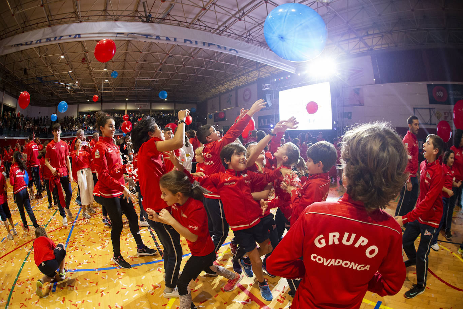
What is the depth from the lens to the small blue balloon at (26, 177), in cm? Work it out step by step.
Edge pixels: (24, 170), (27, 186)
True span across the view ≈ 32.4 cm
Span in the image = √((27 - 24)² + (186 - 170)²) = 16 px
Focal length ≈ 210 px
Distance = focal length × true span / span in the image = 210 × 32.4 / 16 = 425.2 cm
